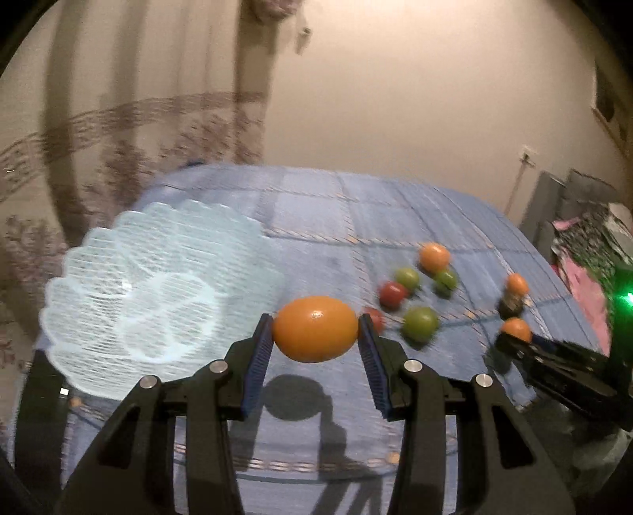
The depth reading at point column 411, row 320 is 20.1 centimetres.
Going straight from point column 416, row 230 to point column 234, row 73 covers 99.9 centimetres.
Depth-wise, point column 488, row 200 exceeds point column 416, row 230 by 80.1 centimetres.
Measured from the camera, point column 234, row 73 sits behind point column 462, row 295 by 52.0 centimetres.
